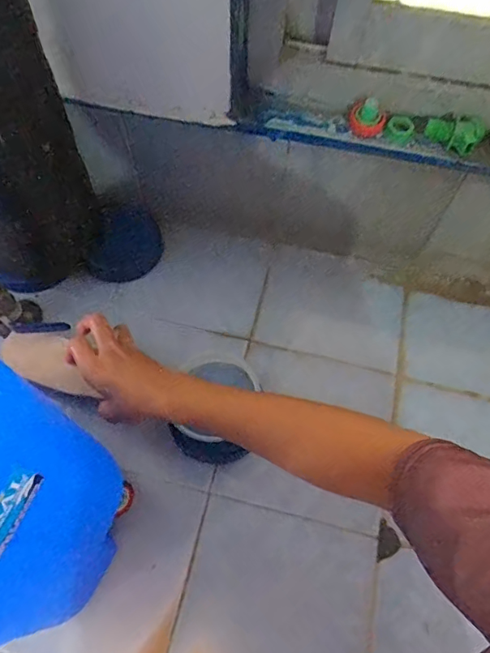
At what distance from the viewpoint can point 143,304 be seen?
2.209 ft

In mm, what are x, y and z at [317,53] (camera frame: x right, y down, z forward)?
(77, -291, 498)

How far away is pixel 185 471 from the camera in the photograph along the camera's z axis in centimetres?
55.4

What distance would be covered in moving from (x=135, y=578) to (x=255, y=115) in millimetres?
532

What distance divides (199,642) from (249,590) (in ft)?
0.229

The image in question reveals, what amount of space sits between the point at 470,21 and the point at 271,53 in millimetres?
194

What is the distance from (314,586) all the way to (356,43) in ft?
1.883

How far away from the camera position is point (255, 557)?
0.515 m

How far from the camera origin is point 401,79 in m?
0.494

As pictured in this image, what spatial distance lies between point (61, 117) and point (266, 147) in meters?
0.249

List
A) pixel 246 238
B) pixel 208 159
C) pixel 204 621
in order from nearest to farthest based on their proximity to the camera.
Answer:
pixel 204 621
pixel 208 159
pixel 246 238

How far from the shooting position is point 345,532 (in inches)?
20.83

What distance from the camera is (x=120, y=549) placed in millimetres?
510

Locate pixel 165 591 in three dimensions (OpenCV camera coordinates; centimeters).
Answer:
(-8.4, 28.3, 49.8)

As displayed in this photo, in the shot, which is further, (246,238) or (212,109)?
(246,238)

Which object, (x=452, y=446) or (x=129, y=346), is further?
(x=129, y=346)

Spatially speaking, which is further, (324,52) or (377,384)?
(377,384)

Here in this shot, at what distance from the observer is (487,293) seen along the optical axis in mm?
666

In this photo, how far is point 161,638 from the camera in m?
0.480

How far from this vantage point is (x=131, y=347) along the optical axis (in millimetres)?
526

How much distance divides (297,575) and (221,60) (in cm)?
55.1

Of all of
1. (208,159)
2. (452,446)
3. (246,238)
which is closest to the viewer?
(452,446)

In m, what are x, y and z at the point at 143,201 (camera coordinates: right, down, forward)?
(-0.137, -0.169, 0.629)
